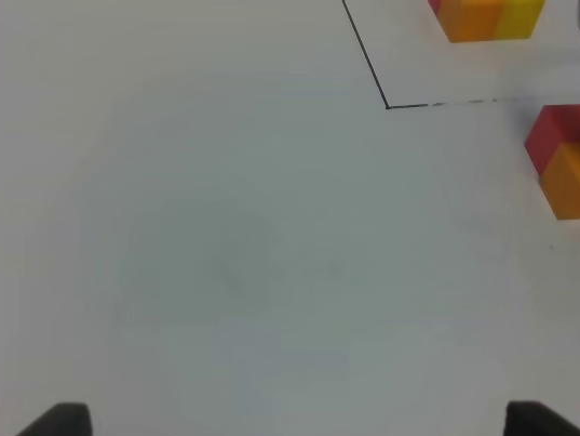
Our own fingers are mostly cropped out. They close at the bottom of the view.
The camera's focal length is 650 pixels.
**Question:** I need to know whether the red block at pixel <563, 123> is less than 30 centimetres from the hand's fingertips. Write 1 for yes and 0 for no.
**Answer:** 0

